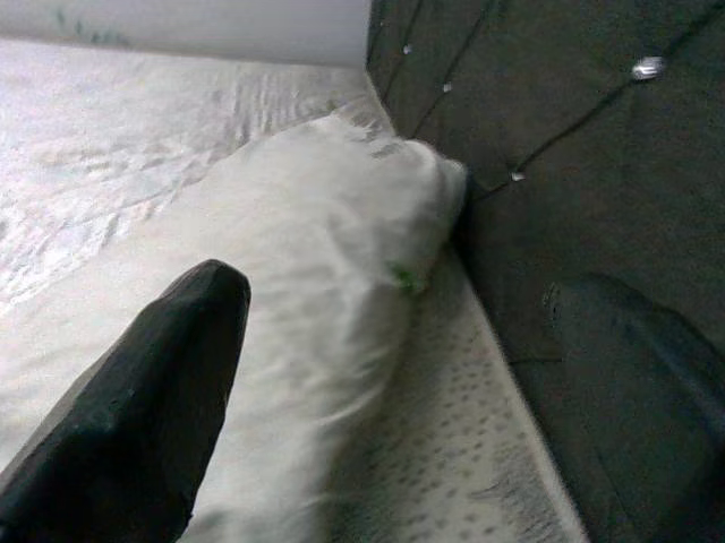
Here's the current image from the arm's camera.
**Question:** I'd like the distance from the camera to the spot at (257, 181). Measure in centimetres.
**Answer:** 51.0 cm

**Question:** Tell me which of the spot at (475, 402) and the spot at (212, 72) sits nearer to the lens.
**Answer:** the spot at (475, 402)

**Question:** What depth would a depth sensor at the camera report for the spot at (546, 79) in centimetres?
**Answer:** 48.2 cm

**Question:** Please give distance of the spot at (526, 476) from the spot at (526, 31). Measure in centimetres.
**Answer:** 47.1 cm

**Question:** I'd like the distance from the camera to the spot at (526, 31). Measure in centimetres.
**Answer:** 51.9 cm

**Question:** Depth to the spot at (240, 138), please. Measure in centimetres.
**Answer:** 92.5 cm

